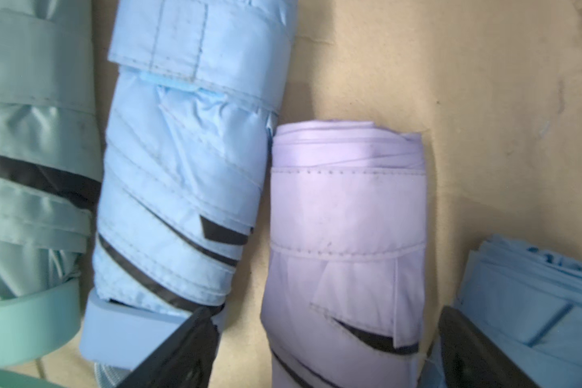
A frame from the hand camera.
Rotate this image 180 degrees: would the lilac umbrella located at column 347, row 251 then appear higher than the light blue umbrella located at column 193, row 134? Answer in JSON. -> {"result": "yes"}
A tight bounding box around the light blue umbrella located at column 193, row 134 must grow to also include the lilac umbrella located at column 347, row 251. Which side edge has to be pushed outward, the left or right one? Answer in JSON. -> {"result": "right"}
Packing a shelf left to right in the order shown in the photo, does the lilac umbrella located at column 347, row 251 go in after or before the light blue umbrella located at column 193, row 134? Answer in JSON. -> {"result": "after"}
